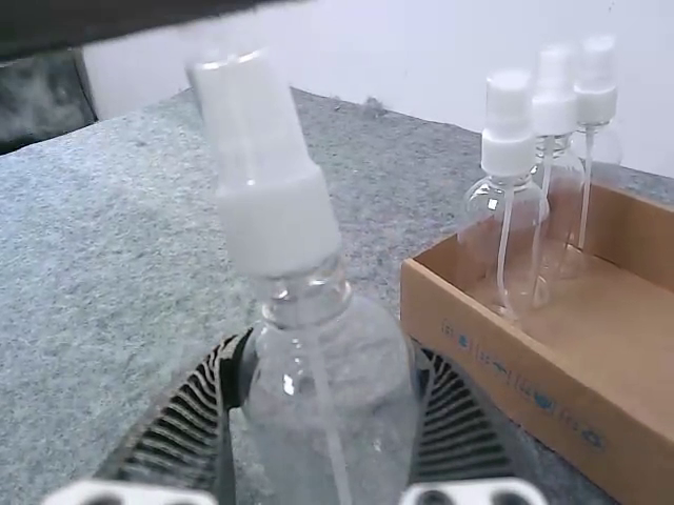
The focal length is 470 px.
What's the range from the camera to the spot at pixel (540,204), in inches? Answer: I'd say 9.8 inches.
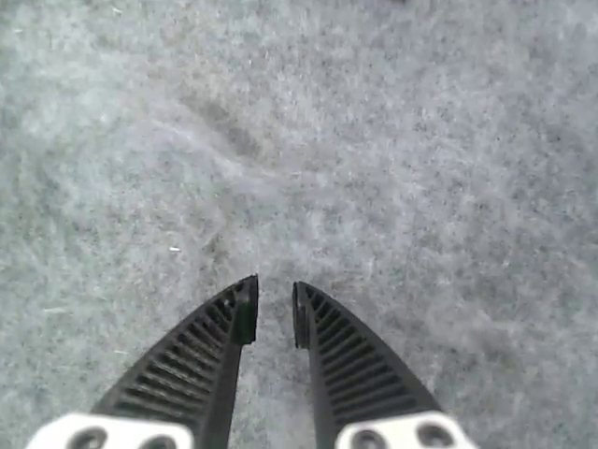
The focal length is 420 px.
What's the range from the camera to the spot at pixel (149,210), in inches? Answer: I'd say 5.9 inches.
